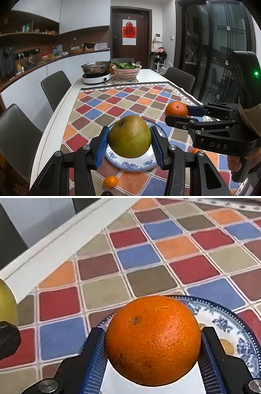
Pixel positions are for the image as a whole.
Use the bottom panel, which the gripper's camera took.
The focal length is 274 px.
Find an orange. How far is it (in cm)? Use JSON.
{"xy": [154, 340], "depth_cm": 9.6}
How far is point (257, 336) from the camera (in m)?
0.327
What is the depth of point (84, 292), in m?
0.428
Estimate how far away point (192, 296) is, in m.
0.381
